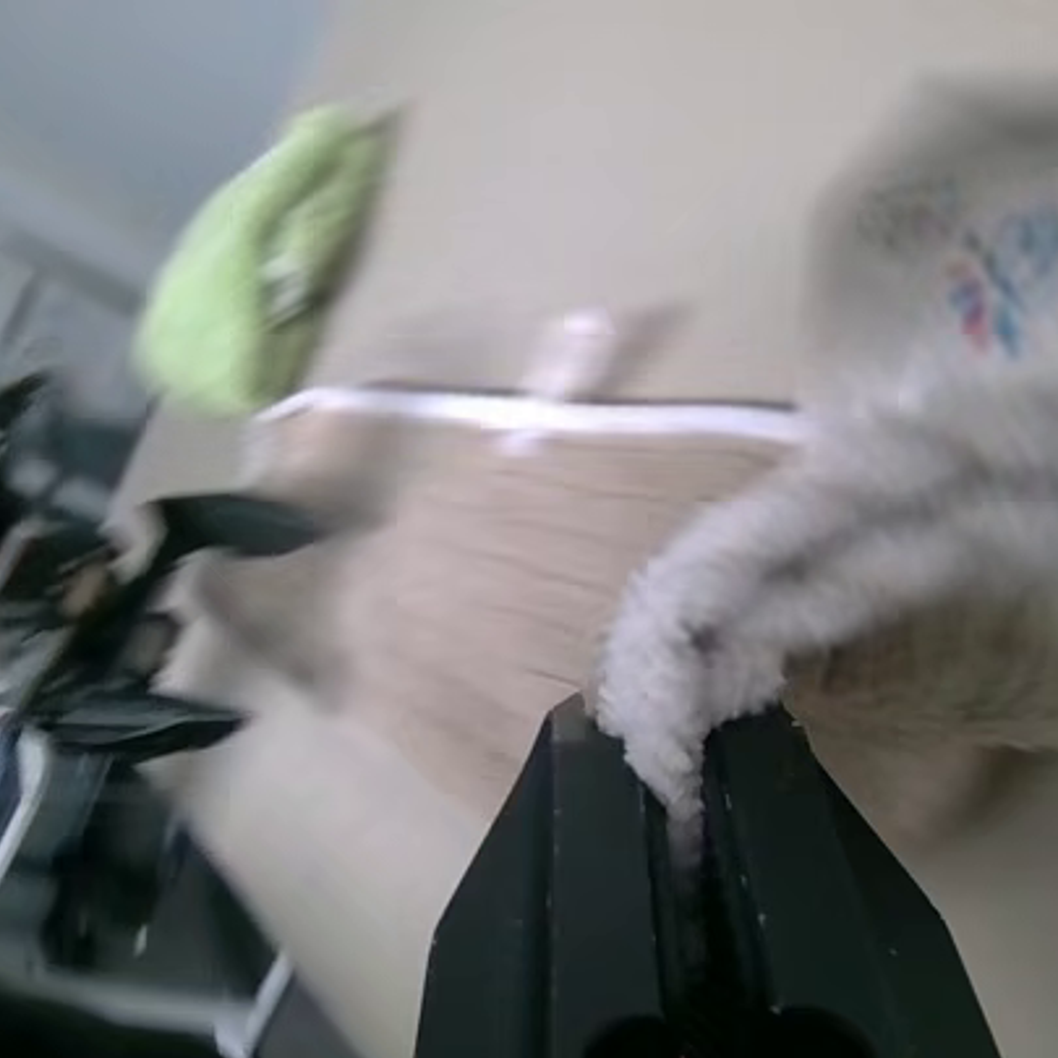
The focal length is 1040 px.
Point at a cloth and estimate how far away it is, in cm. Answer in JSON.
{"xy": [231, 325], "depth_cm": 49.5}
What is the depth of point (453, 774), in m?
0.28
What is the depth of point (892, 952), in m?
0.07
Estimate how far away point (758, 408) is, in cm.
23.1
